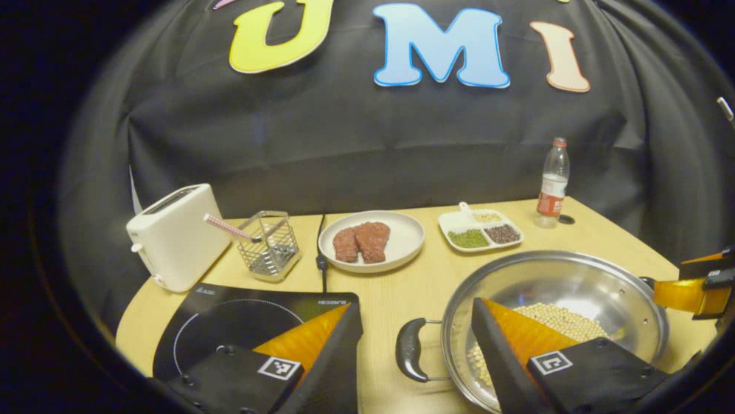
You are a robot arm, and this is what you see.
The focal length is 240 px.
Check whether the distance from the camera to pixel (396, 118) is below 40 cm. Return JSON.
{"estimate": false}
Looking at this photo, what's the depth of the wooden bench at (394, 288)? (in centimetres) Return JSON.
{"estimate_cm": 36}
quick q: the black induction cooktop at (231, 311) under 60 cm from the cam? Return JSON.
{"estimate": true}
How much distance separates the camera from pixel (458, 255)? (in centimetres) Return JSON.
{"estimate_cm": 41}
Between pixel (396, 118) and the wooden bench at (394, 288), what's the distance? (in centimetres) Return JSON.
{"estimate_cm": 44}
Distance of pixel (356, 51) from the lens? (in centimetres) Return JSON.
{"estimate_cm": 48}
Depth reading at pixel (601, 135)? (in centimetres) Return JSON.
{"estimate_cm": 46}
